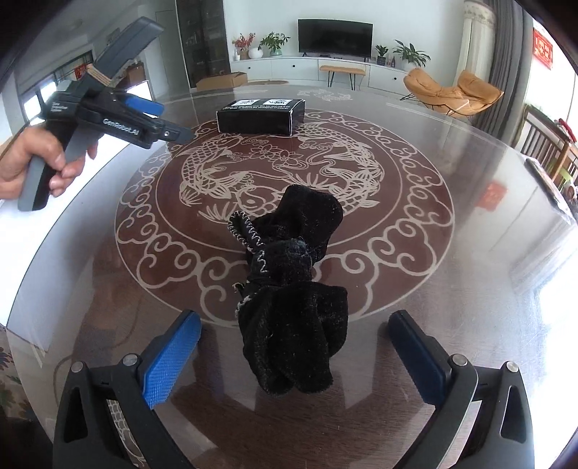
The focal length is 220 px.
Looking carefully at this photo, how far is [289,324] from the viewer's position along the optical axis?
0.078 metres

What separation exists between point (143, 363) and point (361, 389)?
101 millimetres

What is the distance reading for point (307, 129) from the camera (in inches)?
10.18

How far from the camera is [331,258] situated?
14.2 cm

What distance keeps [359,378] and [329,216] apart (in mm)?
87

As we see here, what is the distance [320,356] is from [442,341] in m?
0.088

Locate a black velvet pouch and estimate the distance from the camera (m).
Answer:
(293, 289), 0.083 m

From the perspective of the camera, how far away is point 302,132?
25.2 cm

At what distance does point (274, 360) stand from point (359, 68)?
9.278ft

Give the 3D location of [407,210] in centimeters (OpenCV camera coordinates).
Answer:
(9.6, -3.1, 16.7)

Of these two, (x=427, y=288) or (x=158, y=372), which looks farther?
(x=427, y=288)

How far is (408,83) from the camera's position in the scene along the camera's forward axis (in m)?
1.297

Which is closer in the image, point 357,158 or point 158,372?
point 158,372

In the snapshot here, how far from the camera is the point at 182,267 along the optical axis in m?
0.140

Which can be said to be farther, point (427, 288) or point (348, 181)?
point (348, 181)

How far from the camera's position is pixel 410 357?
0.082m

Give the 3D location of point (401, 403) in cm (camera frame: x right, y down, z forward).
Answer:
(5.8, 8.2, 8.5)

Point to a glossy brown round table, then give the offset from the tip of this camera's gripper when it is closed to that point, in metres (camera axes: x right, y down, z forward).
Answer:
(452,289), offset (0.109, -0.008, -0.006)

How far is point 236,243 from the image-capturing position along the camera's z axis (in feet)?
0.497
